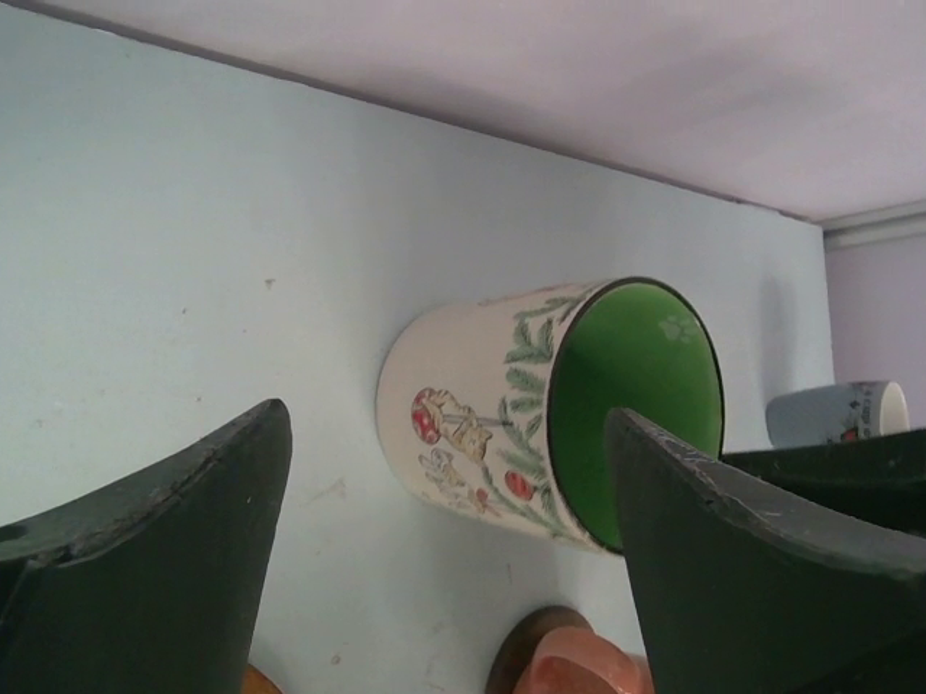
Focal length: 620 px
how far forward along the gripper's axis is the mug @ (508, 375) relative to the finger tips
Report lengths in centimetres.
Projected onto the approach axis, the distance from the fingertips to the mug @ (508, 375) comes to 5 cm.
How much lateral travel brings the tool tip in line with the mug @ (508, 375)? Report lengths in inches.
The side-to-side move that centers the gripper on the mug @ (508, 375) is 1 in right.
